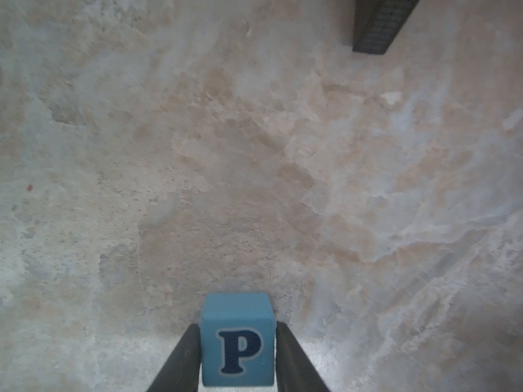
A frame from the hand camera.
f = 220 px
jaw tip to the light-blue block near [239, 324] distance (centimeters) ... 1.6
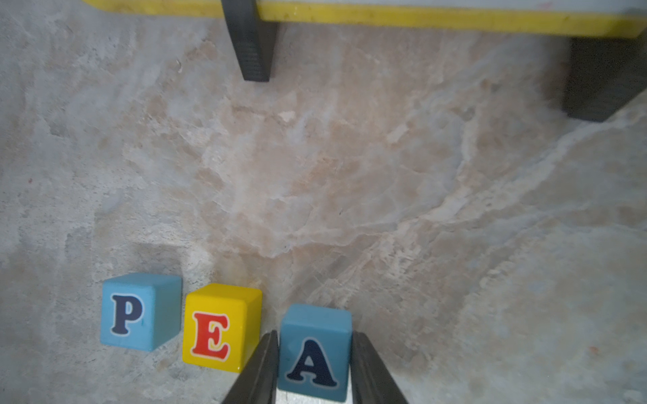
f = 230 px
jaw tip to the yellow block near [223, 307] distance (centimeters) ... 4.3
